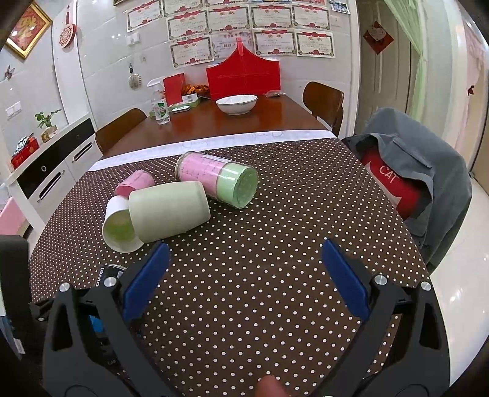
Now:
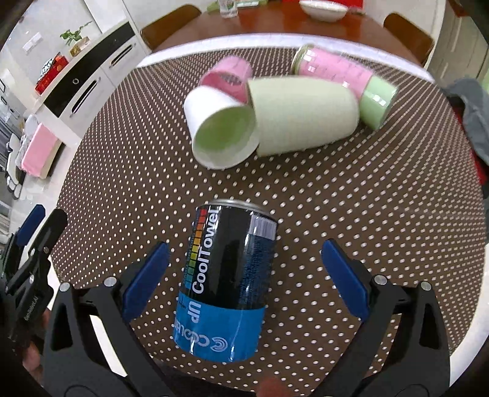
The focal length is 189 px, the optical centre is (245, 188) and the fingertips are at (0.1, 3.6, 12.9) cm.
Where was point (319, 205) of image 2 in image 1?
[185, 273]
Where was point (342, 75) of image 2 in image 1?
[202, 173]
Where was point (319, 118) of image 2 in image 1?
[172, 212]
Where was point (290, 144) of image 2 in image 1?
[158, 234]
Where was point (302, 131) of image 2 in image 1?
[163, 224]
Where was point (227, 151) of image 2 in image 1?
[131, 240]
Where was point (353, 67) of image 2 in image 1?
[211, 163]
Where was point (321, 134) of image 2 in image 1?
[179, 224]
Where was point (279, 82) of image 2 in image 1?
[147, 191]
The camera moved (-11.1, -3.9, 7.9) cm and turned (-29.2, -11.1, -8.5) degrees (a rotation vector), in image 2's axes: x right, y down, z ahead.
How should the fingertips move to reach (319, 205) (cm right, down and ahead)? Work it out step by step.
Match in image 1: (185, 273)
Lens distortion: too large to triangulate
Depth ≈ 17.8 cm
Right of the camera ≈ 7.3 cm
Down from the camera ≈ 1.6 cm
Offset = (right, down, depth) - fingertips = (7.3, 1.6, 17.8) - (0.1, 3.6, 12.9) = (7.2, -2.0, 4.9) cm
Between the fingers? no
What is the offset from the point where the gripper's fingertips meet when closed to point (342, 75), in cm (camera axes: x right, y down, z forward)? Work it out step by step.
Match in image 1: (202, 173)
Lens distortion: too large to triangulate
Depth ≈ 16.9 cm
Right of the camera ≈ 11.2 cm
Down from the camera ≈ -13.2 cm
Offset = (right, down, depth) - fingertips = (11.2, -13.2, 16.9) - (0.1, 3.6, 12.9) = (11.1, -16.8, 4.0) cm
Between the fingers? no
